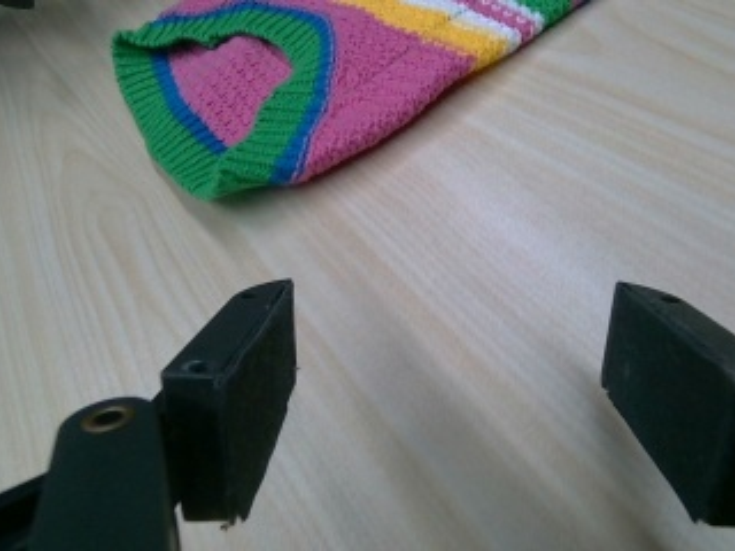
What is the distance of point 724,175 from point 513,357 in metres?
0.08

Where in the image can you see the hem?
(249, 104)

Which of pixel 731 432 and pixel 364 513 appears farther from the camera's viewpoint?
pixel 364 513

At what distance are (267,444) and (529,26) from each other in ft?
0.52

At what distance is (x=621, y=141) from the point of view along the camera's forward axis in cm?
14.1

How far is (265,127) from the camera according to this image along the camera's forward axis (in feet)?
0.57

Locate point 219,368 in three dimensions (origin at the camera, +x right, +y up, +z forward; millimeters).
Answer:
(-20, -12, 68)

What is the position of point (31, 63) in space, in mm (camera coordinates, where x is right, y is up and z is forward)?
(-187, 118, 289)

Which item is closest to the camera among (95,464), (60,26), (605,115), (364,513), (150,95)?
(95,464)

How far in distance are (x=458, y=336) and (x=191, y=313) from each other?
84 millimetres

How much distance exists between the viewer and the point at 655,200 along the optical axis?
0.13 metres

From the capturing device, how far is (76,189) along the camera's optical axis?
21.3 cm

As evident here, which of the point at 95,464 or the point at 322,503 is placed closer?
the point at 95,464

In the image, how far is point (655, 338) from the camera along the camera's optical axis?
2.98 inches

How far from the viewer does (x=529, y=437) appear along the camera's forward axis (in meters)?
0.11

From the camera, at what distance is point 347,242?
0.505 feet

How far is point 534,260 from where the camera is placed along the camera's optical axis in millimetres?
131

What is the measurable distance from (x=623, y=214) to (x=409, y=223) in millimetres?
60
